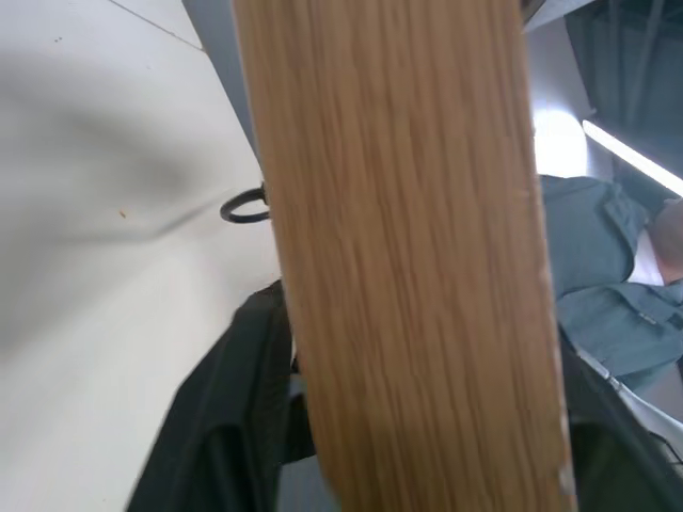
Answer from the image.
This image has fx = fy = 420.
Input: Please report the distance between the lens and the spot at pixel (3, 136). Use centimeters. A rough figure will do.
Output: approx. 22 cm
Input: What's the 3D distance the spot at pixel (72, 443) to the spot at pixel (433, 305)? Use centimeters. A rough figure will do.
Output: approx. 20 cm
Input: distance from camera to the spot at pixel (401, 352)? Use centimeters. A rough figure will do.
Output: approx. 6 cm
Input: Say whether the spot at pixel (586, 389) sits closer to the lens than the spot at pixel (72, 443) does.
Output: yes
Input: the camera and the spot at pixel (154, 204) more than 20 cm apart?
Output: yes
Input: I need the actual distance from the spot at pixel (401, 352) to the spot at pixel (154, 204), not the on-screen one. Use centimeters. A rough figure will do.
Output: approx. 31 cm
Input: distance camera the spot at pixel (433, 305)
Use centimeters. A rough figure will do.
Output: approx. 6 cm
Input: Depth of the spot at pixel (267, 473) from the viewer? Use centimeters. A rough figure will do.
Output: approx. 6 cm
